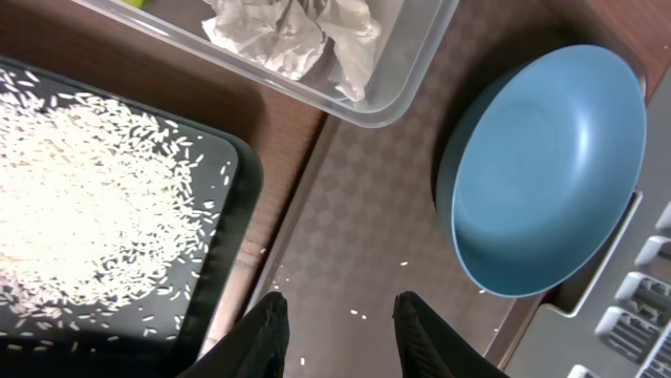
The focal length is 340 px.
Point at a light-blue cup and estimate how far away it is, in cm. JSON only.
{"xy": [541, 162], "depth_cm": 31.5}
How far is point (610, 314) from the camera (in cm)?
33.6
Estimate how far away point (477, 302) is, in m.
0.35
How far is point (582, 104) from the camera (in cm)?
29.1
